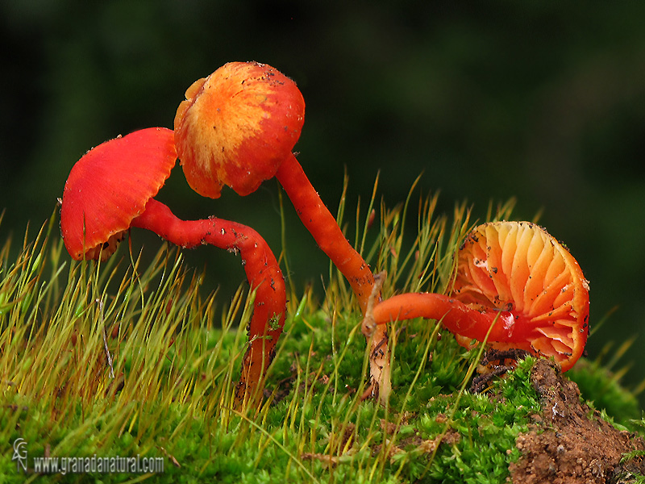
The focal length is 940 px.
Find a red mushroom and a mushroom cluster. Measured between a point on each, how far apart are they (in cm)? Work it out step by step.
Red mushroom: pixel (256, 152), depth ~ 10.4 cm
Mushroom cluster: pixel (258, 151), depth ~ 10.4 cm
Difference across the image ~ 0.0 cm
Depth difference = 10.4 - 10.4 = 0.0 cm
Straight-line distance = sqrt(difference across the image**2 + depth difference**2) = sqrt(0.0**2 + 0.0**2) = 0.0 cm
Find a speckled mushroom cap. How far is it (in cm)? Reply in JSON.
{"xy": [526, 288], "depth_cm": 11.4}
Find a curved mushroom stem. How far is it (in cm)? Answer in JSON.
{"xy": [337, 255], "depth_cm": 11.4}
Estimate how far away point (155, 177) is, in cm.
10.9
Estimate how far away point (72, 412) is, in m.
0.100
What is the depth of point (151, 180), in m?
0.108
